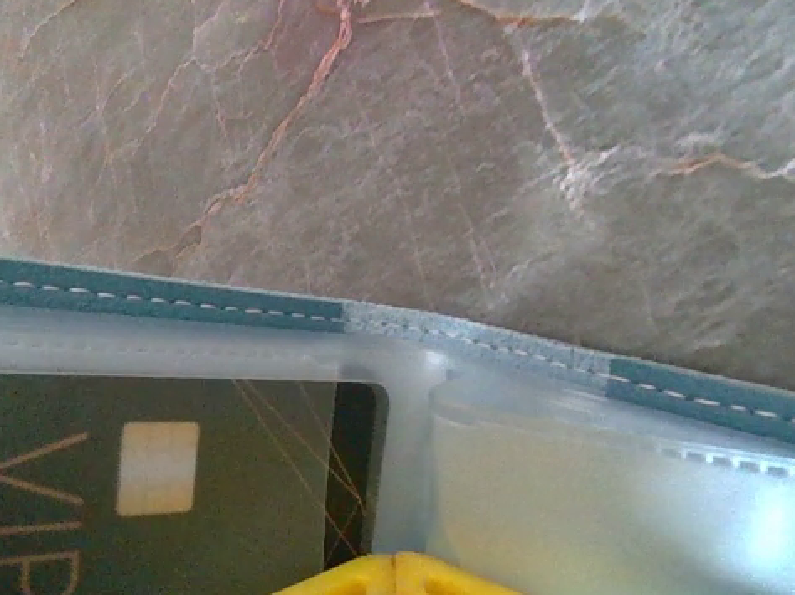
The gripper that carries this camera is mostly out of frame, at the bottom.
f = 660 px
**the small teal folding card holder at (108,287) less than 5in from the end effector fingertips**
yes

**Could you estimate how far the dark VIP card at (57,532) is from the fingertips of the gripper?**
4.7cm

